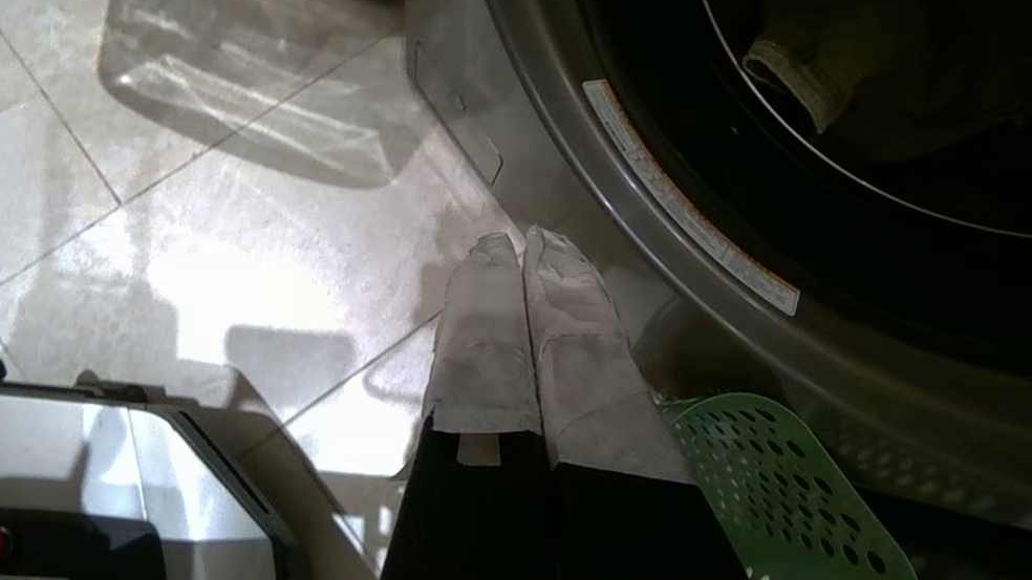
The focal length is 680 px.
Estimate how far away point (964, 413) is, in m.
0.415
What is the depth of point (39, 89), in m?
0.833
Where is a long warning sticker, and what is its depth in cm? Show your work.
Location: (738, 263)
Endpoints: (583, 90), (791, 314)
Size in the image = √((791 − 583)² + (314 − 90)²) = 306 px
Physical size ≈ 23.8 cm
Depth = focal length × physical size ÷ size in the image = 680 × 23.8 ÷ 306 = 52.9 cm
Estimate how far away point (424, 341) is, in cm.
83.3
